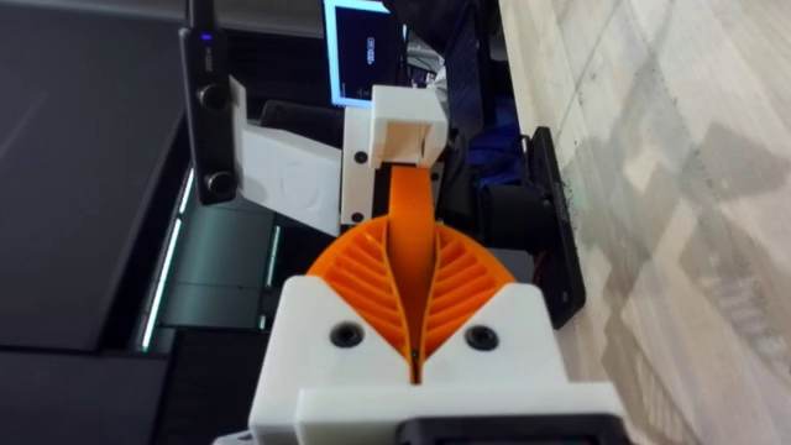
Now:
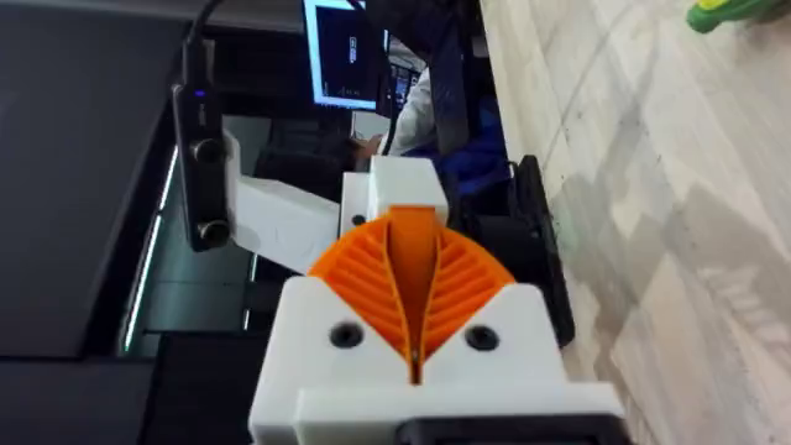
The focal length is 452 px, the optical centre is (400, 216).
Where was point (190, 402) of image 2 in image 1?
[202, 396]
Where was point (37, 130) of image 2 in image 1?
[65, 129]
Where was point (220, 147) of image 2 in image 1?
[227, 92]
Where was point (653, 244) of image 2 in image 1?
[667, 191]
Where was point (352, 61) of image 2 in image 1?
[370, 62]
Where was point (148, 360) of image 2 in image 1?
[163, 356]
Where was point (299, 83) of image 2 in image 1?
[317, 86]
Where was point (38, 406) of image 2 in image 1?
[56, 396]
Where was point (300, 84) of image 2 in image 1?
[318, 87]
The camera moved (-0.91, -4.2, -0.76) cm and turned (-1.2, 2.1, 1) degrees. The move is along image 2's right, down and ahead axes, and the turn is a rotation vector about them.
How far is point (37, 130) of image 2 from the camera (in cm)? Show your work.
Match in image 1: (65, 129)
Lens distortion: small
Corrected for the turn = (65, 129) rotated by (1.2, -2.1, -1) degrees = (35, 123)
Parallax in y = 123 − 130 = -7 px, too small to triangulate
Depth ≈ 262.8 cm
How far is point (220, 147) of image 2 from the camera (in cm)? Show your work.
Match in image 1: (227, 92)
Lens distortion: small
Corrected for the turn = (227, 92) rotated by (1.2, -2.1, -1) degrees = (204, 83)
Parallax in y = 83 − 147 = -64 px
Pixels from centre = 83 − 216 = -133 px
Depth = (focal length × move down − pixels from centre × move ahead) ÷ parallax = (452 × (-4.2) − (-133) × (-0.76)) ÷ (-64) = (-1898.4 − 101.08) ÷ (-64) = -1999.48 ÷ (-64) = 31.2 cm
